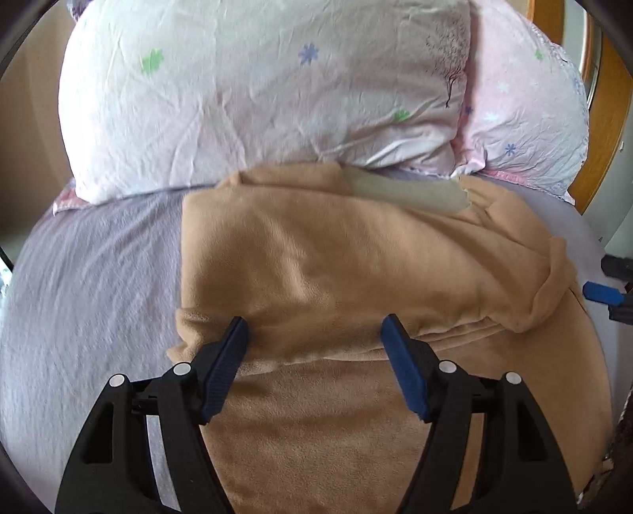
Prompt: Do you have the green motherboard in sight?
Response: no

Prompt: Which one is more distant from the lens: the tan fleece garment located at (336, 277) or the point at (406, 339)? Answer in a sentence.
Response: Depth comparison of the tan fleece garment located at (336, 277) and the point at (406, 339): the farther is the tan fleece garment located at (336, 277).

Prompt: What's the camera depth reading for the point at (278, 465)? [mm] No need to be exact. Answer in a sentence.
Response: The z-distance from the camera to the point at (278, 465) is 89 millimeters.

Prompt: I want to know how far the point at (393, 325) is from the camera. [mm] No need to be exact. Answer in a sentence.
Response: Looking through the camera, the point at (393, 325) is about 103 millimeters away.

